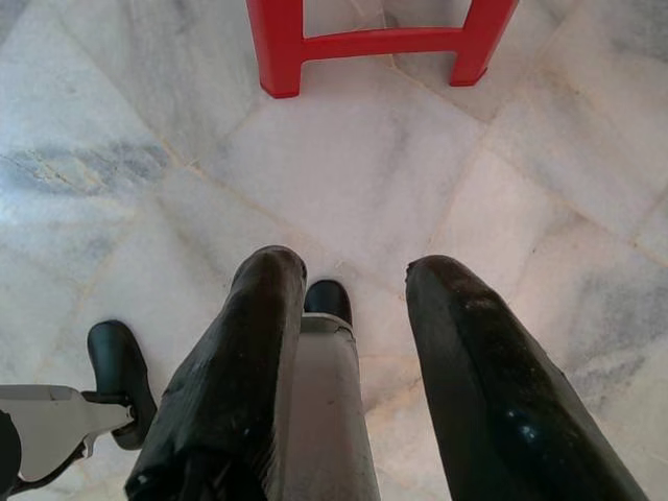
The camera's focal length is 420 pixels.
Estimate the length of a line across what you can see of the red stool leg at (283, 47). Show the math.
Physical size ≈ 6.1 cm
Opposite edges: (256, 49), (302, 47)
Size in the image = √((302 - 256)² + (49 - 47)²) = 46 px
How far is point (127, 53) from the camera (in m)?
0.662
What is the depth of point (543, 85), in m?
0.649
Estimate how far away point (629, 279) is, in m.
0.645
